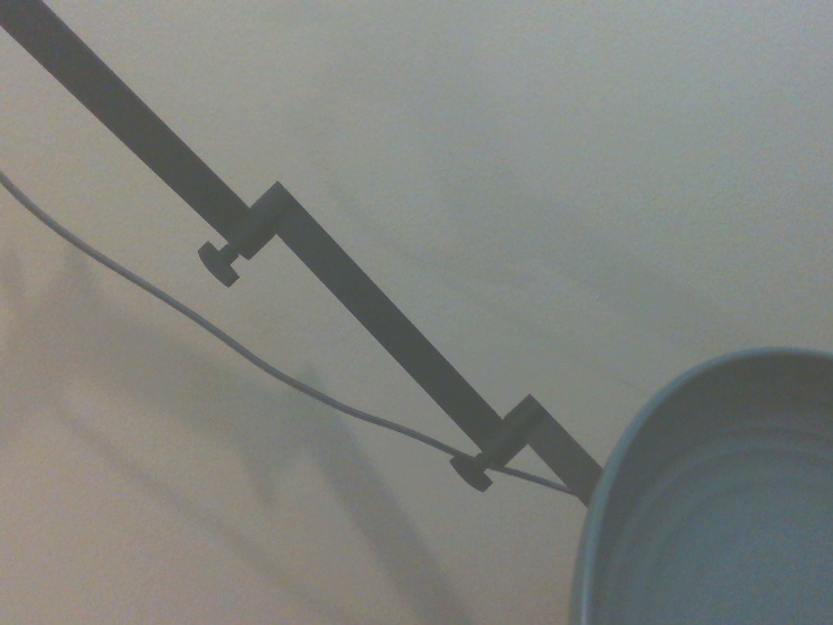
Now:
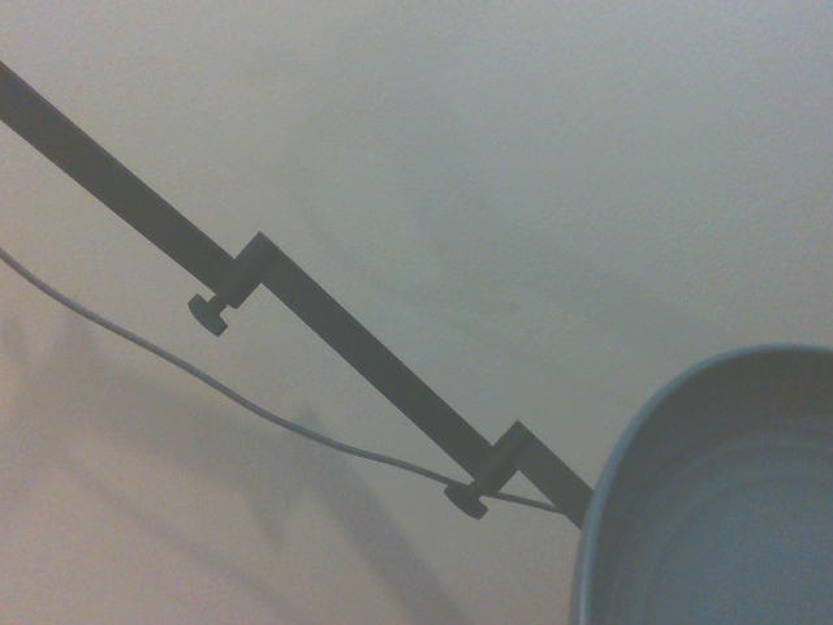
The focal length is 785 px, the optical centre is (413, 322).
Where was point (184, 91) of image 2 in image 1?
[206, 27]
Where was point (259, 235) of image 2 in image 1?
[277, 185]
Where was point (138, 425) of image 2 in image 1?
[137, 371]
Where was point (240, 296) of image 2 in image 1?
[253, 246]
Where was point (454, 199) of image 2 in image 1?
[478, 163]
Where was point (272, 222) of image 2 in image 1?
[288, 172]
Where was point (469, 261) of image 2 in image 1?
[488, 227]
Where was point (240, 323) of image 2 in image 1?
[251, 275]
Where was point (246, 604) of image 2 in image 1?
[235, 560]
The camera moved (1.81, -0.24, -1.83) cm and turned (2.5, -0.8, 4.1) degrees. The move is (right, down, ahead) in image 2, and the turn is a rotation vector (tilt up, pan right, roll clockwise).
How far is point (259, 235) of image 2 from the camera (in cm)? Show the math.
Match in image 1: (277, 185)
Lens distortion: small
Corrected for the turn = (277, 185) rotated by (-2.5, 0.8, -4.1) degrees = (281, 230)
Disparity in x = 281 − 259 = 22 px
Pixels from centre = 281 − 413 = -132 px
Depth = (focal length × move right − pixels from centre × move ahead) ÷ disparity = (785 × 1.81 − (-132) × (-1.83)) ÷ 22 = (1420.85 − 241.56) ÷ 22 = 1179.29 ÷ 22 = 53.6 cm
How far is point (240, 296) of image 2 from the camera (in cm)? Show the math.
Match in image 1: (253, 246)
Lens distortion: small
Corrected for the turn = (253, 246) rotated by (-2.5, 0.8, -4.1) degrees = (261, 292)
Disparity in x = 261 − 240 = 21 px
Pixels from centre = 261 − 413 = -152 px
Depth = (focal length × move right − pixels from centre × move ahead) ÷ disparity = (785 × 1.81 − (-152) × (-1.83)) ÷ 21 = (1420.85 − 278.16) ÷ 21 = 1142.69 ÷ 21 = 54.4 cm
